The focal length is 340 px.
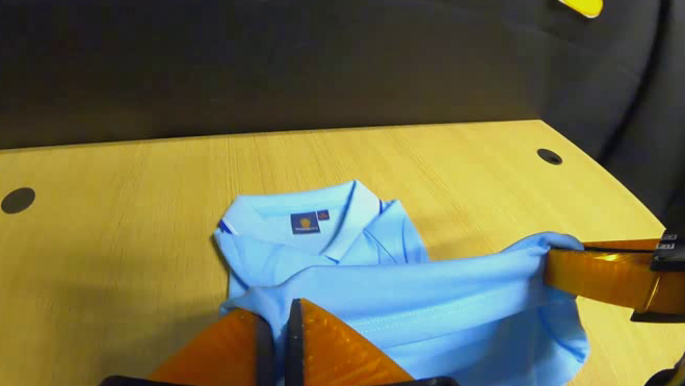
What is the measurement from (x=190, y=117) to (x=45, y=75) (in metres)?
0.20

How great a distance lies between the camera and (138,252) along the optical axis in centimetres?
26.0

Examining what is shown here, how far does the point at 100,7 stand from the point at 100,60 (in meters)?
0.07

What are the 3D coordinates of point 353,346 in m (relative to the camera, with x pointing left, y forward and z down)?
(-0.006, 0.106, 0.061)

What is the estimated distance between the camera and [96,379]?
0.518 feet

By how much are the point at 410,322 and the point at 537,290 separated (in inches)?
4.03

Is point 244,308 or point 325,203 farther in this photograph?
point 325,203

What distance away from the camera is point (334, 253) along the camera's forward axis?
0.30 m

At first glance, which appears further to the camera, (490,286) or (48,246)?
(48,246)

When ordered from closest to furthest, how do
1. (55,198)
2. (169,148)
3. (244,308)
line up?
(244,308), (55,198), (169,148)

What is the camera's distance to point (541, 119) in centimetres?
61.2

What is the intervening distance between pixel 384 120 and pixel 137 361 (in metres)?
0.45

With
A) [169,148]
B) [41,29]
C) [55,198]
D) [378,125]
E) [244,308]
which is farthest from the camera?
[378,125]

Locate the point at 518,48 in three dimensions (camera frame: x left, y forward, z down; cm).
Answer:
(-28.5, 41.9, -23.6)

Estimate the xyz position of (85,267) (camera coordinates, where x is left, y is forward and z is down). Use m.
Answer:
(0.226, 0.230, 0.088)

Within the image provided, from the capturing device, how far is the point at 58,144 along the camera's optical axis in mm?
334

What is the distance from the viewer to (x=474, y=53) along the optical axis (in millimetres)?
408

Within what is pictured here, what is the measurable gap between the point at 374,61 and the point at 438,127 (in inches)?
7.28

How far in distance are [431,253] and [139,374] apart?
0.906ft

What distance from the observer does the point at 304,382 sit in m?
0.08

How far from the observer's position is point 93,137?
0.35 meters

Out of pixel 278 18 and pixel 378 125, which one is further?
pixel 378 125

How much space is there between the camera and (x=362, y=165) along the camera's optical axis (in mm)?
413
